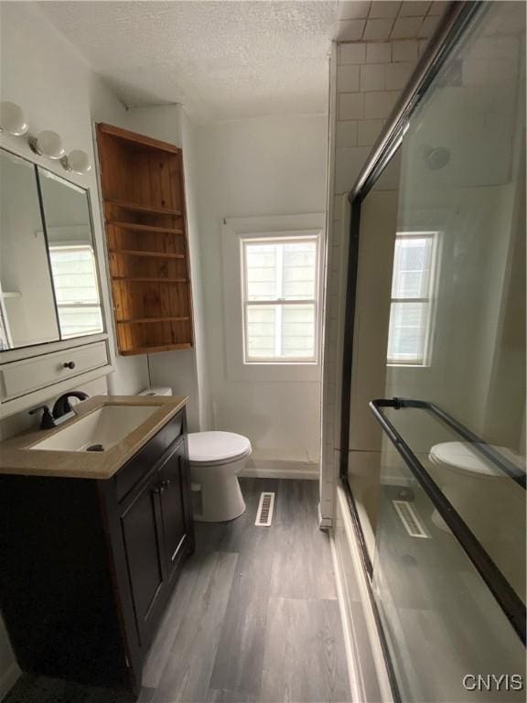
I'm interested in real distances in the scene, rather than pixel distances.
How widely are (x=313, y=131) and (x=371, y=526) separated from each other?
238 centimetres

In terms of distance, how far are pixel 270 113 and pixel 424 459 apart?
2.26 m

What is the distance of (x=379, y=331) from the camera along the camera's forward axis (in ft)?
5.08

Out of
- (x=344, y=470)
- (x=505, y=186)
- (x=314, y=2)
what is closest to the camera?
(x=505, y=186)

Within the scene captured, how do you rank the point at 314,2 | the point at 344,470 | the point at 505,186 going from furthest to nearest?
1. the point at 344,470
2. the point at 314,2
3. the point at 505,186

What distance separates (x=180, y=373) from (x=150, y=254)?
82 cm

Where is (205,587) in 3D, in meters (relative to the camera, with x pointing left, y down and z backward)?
(0.29, 1.18, -1.46)

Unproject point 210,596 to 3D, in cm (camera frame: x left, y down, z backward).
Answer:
(26, 119, -141)

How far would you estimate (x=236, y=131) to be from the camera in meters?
2.03

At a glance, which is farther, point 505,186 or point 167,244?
point 167,244

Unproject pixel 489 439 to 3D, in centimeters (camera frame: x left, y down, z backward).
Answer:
(-82, 32, -106)

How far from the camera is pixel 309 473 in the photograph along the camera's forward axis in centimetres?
229

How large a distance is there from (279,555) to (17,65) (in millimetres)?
2521

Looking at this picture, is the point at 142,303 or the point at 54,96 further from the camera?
the point at 142,303

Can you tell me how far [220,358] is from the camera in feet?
7.65

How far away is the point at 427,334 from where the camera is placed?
3.92 ft

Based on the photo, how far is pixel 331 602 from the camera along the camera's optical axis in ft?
4.51

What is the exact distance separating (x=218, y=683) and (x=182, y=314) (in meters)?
1.80

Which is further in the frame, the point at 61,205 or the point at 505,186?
the point at 61,205

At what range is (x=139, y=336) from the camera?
1.98 meters

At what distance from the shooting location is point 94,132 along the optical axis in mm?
1561

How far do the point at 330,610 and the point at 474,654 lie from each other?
1.85 ft

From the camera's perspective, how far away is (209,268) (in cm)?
222
